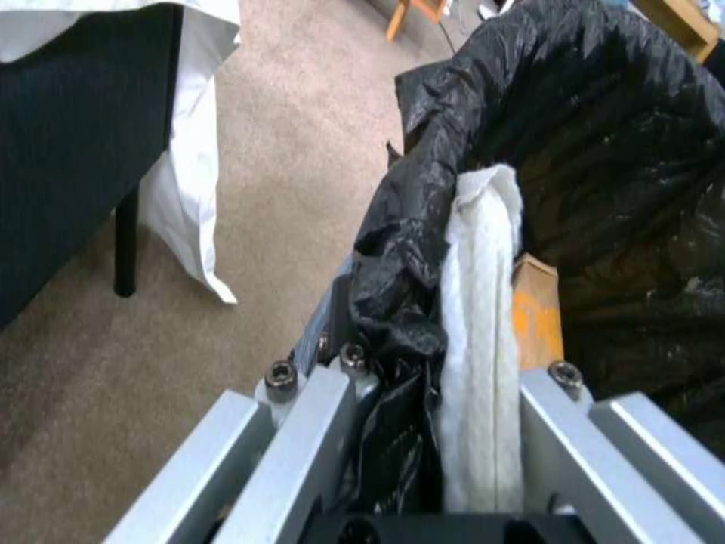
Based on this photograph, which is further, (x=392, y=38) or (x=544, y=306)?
(x=392, y=38)

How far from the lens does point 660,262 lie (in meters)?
0.19

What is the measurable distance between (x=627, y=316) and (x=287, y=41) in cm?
109.4

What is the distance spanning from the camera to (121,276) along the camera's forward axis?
0.49 metres

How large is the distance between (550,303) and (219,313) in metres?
0.48

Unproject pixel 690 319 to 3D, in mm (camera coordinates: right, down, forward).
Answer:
(164, 17, 180)

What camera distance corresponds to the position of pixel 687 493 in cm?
6.1

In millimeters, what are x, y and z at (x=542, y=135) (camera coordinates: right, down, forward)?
(85, -48, 170)

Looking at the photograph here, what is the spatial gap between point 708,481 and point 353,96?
44.83 inches

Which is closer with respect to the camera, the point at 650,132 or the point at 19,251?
the point at 650,132

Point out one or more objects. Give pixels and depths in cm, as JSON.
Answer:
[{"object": "black bag liner", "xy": [604, 137], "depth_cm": 16.9}]

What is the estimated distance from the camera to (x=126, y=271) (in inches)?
19.25

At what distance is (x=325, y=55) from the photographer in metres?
1.16

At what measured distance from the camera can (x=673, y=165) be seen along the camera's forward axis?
167 millimetres

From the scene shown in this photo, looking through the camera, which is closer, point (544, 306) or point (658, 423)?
point (658, 423)

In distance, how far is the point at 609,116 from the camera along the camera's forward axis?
160 millimetres

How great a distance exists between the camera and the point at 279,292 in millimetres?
639

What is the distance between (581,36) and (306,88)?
95.8cm
